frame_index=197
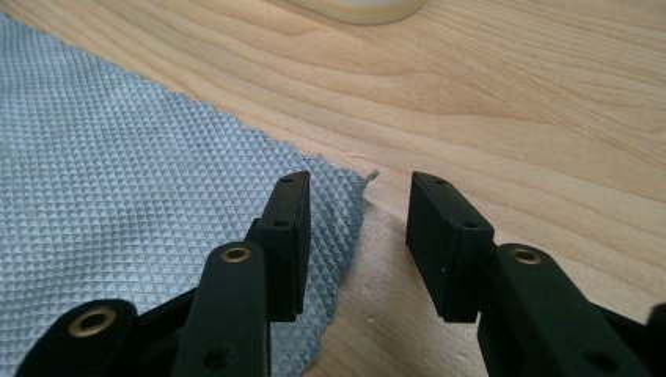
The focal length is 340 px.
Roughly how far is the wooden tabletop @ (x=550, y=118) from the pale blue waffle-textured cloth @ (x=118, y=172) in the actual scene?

Around 167 millimeters.

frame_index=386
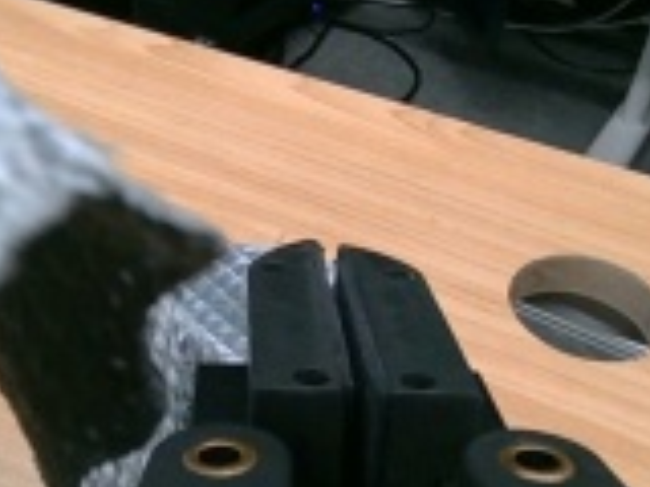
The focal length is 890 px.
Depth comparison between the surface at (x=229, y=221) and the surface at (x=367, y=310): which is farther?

Looks like the surface at (x=229, y=221).

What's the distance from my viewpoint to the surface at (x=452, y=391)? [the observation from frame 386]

78 millimeters.

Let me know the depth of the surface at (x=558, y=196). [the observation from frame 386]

It's roughly 334 millimeters from the lens.

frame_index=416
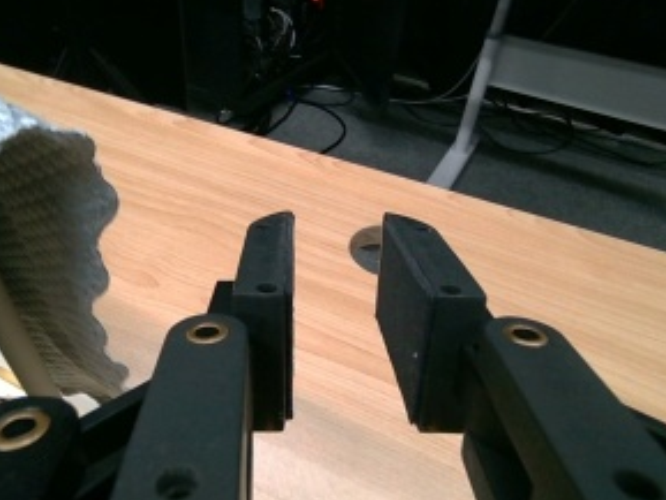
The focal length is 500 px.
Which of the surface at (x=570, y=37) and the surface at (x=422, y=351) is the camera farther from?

The surface at (x=570, y=37).

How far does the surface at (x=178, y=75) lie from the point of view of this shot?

Around 1661 millimeters.

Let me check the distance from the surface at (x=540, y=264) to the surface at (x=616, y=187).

Approximately 1458 millimeters.

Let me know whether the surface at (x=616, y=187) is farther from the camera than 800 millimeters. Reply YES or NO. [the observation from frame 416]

YES.

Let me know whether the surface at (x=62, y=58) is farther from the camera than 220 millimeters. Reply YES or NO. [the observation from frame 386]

YES.

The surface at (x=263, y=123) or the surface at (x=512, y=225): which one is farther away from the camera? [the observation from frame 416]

The surface at (x=263, y=123) is farther.

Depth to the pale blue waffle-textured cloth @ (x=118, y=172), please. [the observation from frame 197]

It's 125 millimeters away.

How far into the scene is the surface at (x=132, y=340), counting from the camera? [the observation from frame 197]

54 millimeters, roughly.

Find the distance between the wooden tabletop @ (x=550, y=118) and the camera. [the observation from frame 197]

Maybe 135 millimeters.

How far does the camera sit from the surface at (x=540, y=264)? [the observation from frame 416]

That's 327 millimeters.

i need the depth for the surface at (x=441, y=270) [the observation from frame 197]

The depth is 74 millimeters.

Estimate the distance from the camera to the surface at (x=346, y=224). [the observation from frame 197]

112 millimeters or so.

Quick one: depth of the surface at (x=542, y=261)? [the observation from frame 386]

Approximately 305 millimeters.

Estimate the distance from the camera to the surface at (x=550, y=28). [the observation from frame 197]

Depth: 162 millimeters.

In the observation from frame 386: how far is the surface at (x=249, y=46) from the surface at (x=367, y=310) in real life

Straight line: 1602 millimeters.

